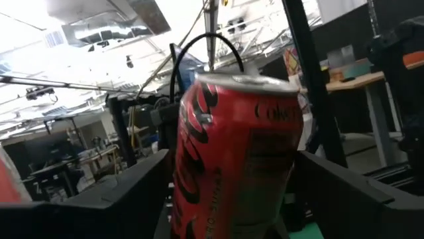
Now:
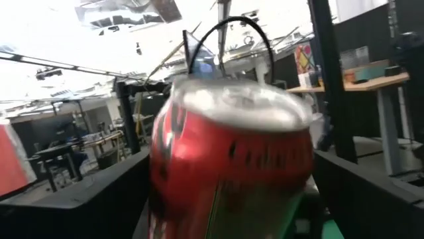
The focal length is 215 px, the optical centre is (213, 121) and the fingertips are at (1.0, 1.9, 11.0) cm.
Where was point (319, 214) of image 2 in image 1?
[301, 212]
